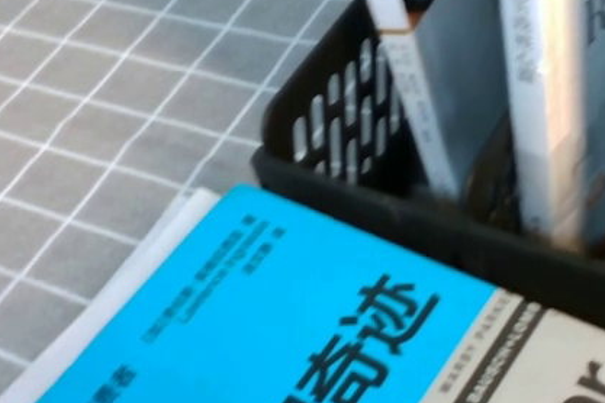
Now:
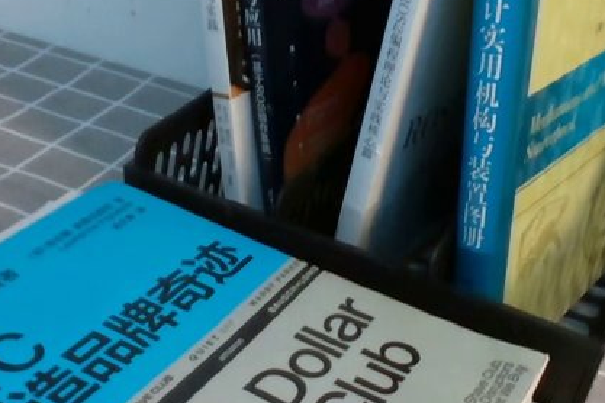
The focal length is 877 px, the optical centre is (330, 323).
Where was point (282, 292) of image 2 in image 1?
[487, 360]
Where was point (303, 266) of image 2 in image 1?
[516, 304]
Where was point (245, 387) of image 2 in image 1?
out of view
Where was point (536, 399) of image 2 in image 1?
out of view
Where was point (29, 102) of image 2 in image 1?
[160, 8]
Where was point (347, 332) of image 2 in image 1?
out of view
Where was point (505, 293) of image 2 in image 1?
out of view
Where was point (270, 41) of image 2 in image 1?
out of view
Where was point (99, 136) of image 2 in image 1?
[244, 43]
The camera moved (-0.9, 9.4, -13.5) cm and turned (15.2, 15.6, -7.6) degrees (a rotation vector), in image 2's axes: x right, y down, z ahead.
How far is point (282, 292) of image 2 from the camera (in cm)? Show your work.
Same point in image 1: (487, 360)
Lens distortion: small
Corrected for the turn = (487, 360) rotated by (-15.2, -15.6, 7.6) degrees = (225, 606)
Shift in y = 606 - 292 = 314 px
Pixels from centre = 606 - 323 = 283 px
Depth = (focal length * move down - pixels from centre * move ahead) / shift = (877 * 9.4 - 283 * (-13.5)) / 314 = (8243.8 - (-3820.5)) / 314 = 12064.3 / 314 = 38.4 cm
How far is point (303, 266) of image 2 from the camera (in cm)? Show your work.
Same point in image 1: (516, 304)
Lens distortion: small
Corrected for the turn = (516, 304) rotated by (-15.2, -15.6, 7.6) degrees = (261, 549)
Shift in y = 549 - 266 = 283 px
Pixels from centre = 549 - 323 = 226 px
Depth = (focal length * move down - pixels from centre * move ahead) / shift = (877 * 9.4 - 226 * (-13.5)) / 283 = (8243.8 - (-3051)) / 283 = 11294.8 / 283 = 39.9 cm
